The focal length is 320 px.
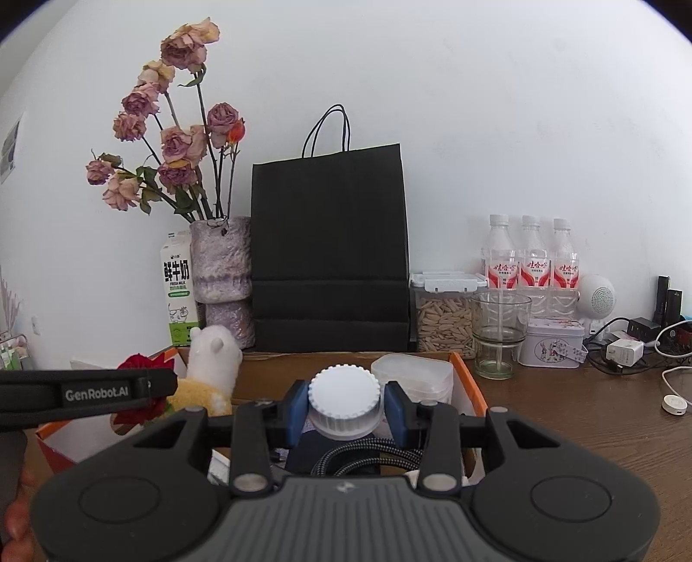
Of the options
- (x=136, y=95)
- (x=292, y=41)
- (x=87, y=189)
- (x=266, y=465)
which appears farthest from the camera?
(x=87, y=189)

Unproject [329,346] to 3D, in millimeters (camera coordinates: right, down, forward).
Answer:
(-27, 53, 501)

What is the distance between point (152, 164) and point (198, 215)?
12.12 inches

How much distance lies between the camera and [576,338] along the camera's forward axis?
1.262 feet

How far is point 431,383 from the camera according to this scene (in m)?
0.23

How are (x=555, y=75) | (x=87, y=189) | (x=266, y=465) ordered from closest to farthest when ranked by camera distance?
(x=266, y=465), (x=555, y=75), (x=87, y=189)

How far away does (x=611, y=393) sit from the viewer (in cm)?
30.1

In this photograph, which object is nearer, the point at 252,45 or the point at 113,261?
the point at 252,45

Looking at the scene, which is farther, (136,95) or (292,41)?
(292,41)

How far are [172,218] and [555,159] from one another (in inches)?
32.08

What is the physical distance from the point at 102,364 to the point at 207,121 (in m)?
0.88

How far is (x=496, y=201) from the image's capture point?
1.629 feet

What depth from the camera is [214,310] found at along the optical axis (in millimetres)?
546

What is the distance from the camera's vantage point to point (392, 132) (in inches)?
20.06

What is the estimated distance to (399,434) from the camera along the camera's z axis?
0.296ft

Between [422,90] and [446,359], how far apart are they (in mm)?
485

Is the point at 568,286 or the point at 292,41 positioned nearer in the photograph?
the point at 568,286

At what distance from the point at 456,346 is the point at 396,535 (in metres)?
0.45

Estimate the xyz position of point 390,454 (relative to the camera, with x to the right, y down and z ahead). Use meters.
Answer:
(0.031, 0.101, 0.213)

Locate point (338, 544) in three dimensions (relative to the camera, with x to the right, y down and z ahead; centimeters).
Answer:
(-0.1, 3.6, 4.0)

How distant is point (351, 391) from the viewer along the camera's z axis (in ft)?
0.41

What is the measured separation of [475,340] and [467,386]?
20.7 cm

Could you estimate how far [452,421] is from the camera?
0.267 feet
